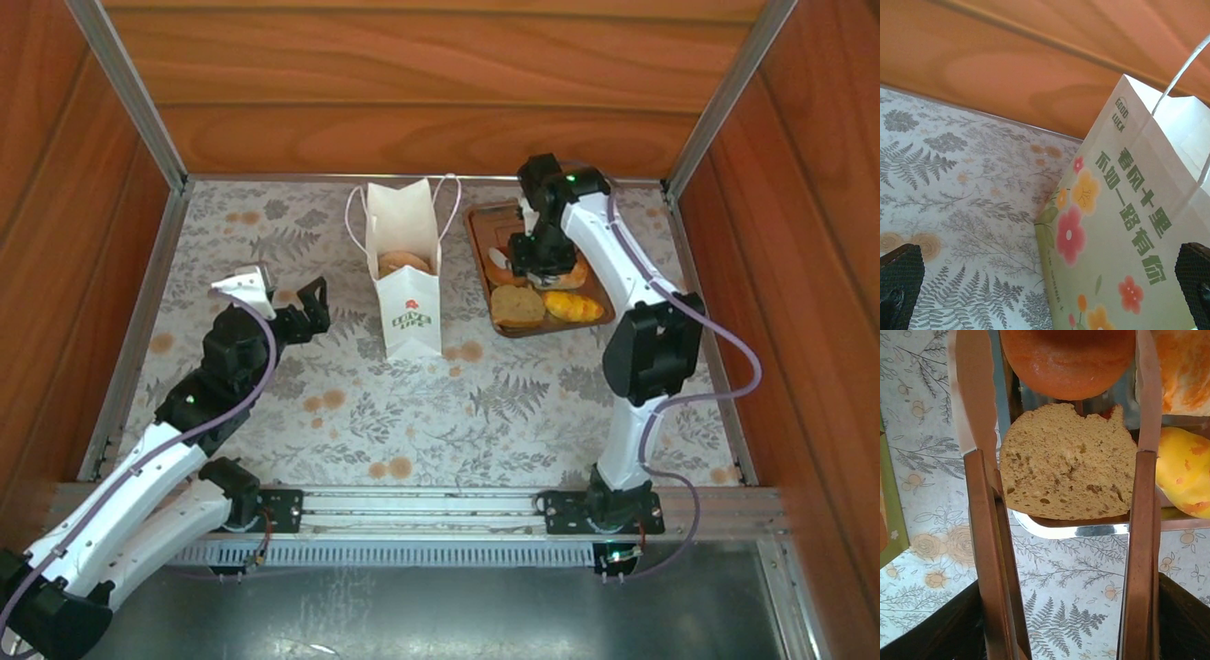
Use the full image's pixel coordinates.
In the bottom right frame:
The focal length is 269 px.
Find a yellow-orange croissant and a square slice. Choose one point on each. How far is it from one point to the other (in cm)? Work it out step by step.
Yellow-orange croissant: pixel (1209, 478), depth ≈ 19.4 cm
Square slice: pixel (1065, 467), depth ≈ 20.7 cm
Difference in the image plane ≈ 10.6 cm
Depth difference = 20.7 - 19.4 = 1.3 cm
Total distance = √(difference in the image plane² + depth difference²) = √(10.6² + 1.3²) = 10.7 cm
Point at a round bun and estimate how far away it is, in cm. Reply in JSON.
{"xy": [1065, 357], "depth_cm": 16.4}
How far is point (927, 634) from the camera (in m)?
0.057
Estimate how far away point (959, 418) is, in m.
0.092
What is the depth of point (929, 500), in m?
0.248
